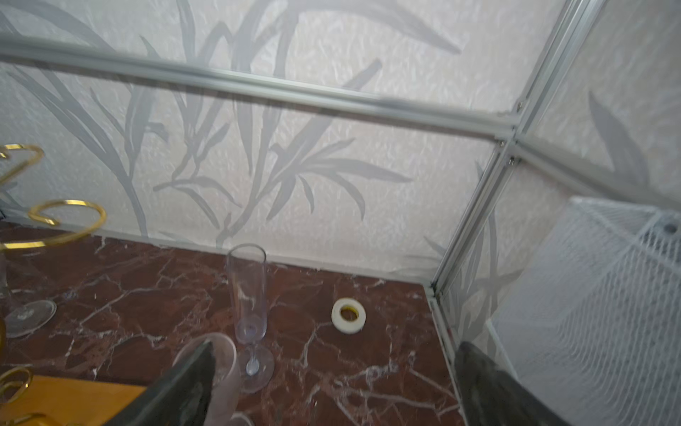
Is the tape roll more than 2 inches wide, edge to edge?
Yep.
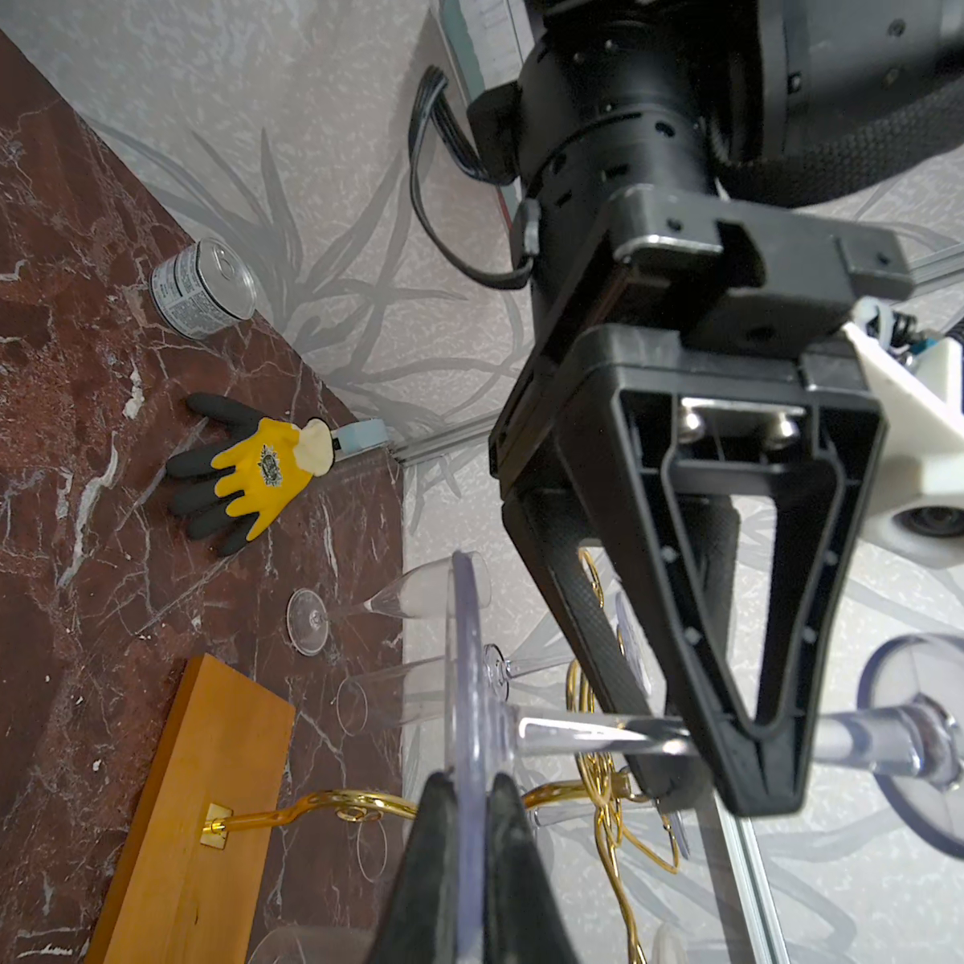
Is the tin can more than 2 inches wide, edge to edge?
Yep.
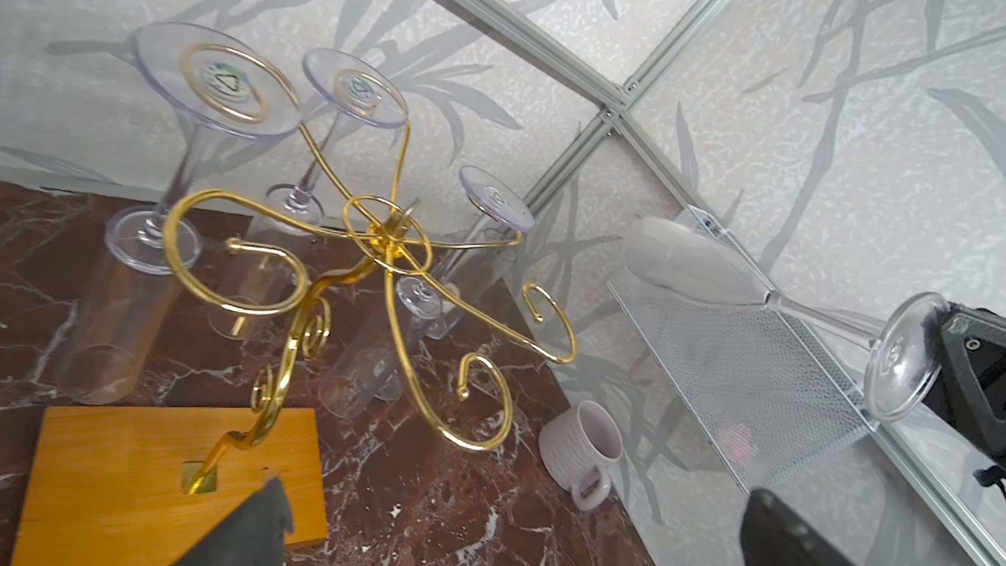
Is the pale mug more than 7.4 inches wide, edge to edge?
Nope.
